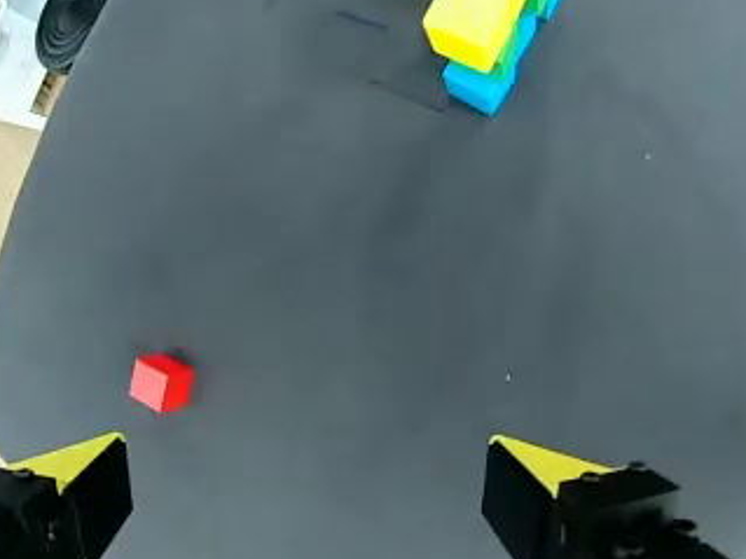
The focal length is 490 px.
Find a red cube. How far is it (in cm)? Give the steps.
Pixel: (157, 380)
Edge pixels: (135, 369), (187, 396)
Apparent size = √((187 − 135)² + (396 − 369)²) = 59 px
Actual size ≈ 4.1 cm
Depth = focal length × actual size / apparent size = 490 × 4.1 / 59 = 34.1 cm
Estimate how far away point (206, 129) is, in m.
0.34
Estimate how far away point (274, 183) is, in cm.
31.8
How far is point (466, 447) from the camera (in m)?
0.26
